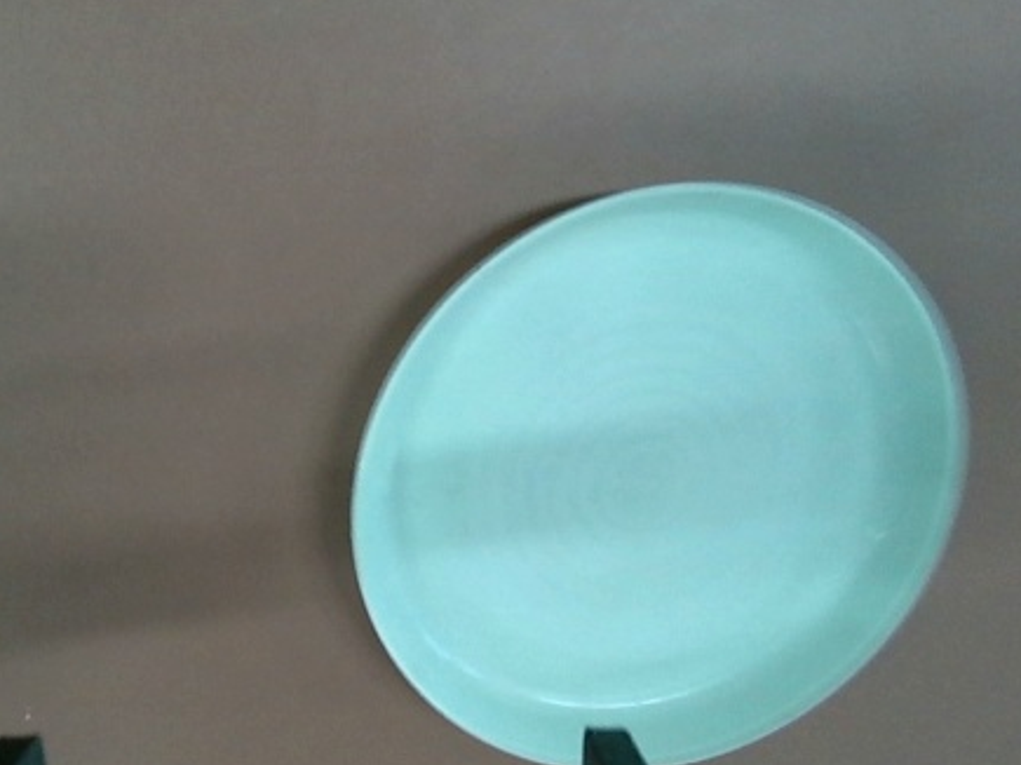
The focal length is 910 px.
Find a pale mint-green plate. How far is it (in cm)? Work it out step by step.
Pixel: (658, 484)
Edge pixels: (409, 676), (911, 275)
Size in pixels = √((911 - 409)² + (676 - 275)²) = 642 px
Real size ≈ 18.8 cm
Depth = focal length × real size / size in pixels = 910 × 18.8 / 642 = 26.6 cm
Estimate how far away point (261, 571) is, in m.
0.272
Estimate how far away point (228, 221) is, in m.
0.240
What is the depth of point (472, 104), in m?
0.239
